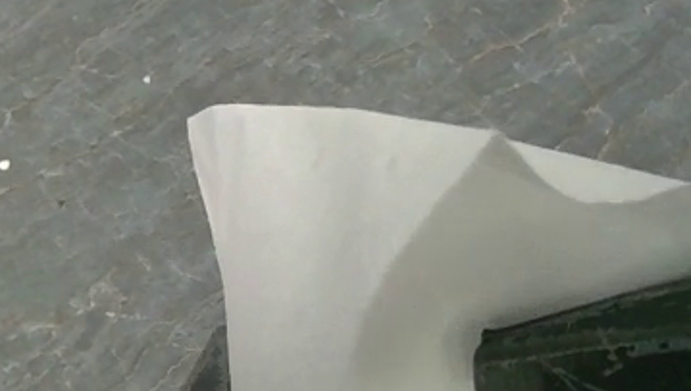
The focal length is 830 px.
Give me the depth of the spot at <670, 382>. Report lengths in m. About 0.106m.
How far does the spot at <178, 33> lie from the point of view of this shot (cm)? About 51.3cm.
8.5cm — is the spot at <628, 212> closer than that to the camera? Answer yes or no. No.
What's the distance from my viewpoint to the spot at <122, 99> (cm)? About 48.7cm.
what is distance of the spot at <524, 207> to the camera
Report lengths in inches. About 4.4in.
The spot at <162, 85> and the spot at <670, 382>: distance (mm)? About 426mm.
